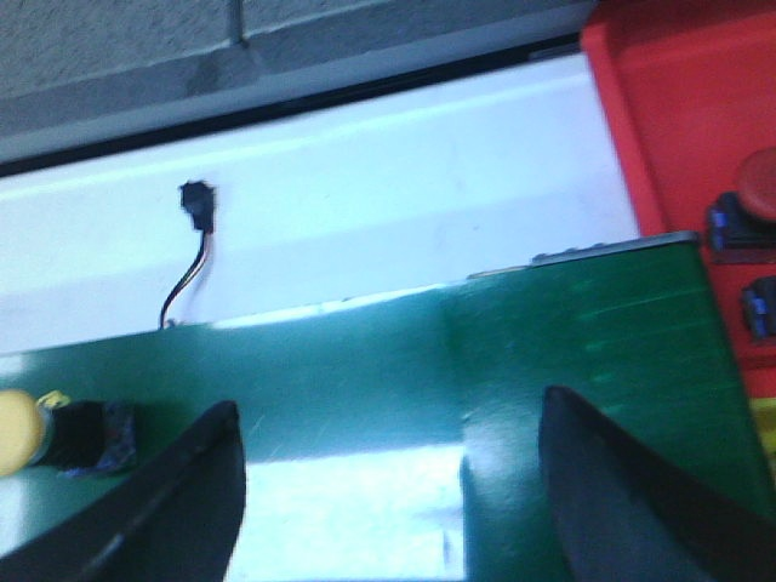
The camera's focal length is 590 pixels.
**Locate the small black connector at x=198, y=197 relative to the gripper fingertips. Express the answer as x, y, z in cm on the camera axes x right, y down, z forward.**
[-13.8, -8.9, 30.4]

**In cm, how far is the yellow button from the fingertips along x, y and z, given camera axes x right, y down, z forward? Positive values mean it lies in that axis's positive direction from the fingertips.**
[-15.1, 2.9, 12.6]

